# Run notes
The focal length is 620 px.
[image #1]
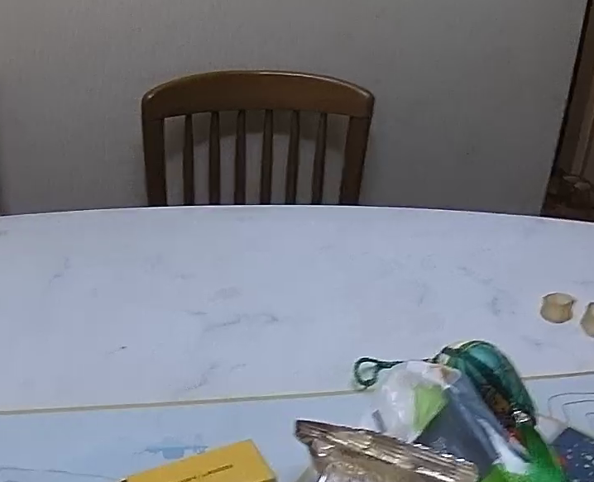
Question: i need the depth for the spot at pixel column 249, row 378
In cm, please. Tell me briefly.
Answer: Estimated at 39.5 centimeters.

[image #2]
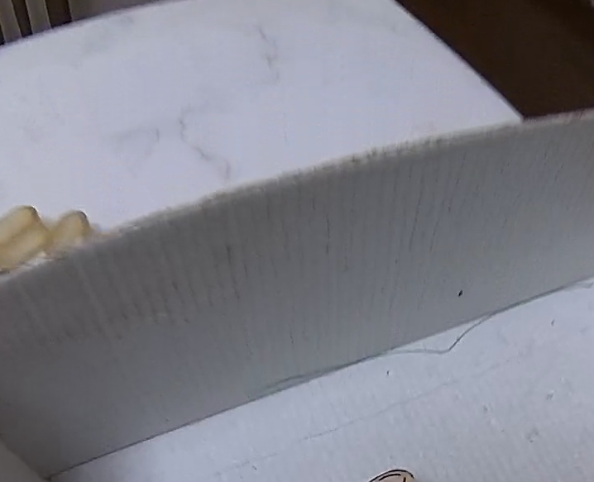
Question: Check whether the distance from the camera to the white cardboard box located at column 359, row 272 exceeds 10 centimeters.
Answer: yes

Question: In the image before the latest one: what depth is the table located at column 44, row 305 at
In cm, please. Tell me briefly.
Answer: About 46.3 centimeters.

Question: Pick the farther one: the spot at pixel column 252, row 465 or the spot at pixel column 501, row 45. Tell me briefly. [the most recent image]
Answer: The more distant is the spot at pixel column 501, row 45.

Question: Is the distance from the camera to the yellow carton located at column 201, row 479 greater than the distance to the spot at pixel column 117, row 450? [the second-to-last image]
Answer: no

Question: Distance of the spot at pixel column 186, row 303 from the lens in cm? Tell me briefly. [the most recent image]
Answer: Around 17.7 centimeters.

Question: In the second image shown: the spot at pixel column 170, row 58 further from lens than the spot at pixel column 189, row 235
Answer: yes

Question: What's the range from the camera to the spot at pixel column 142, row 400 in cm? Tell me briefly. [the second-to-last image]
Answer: 37.0 centimeters or so.

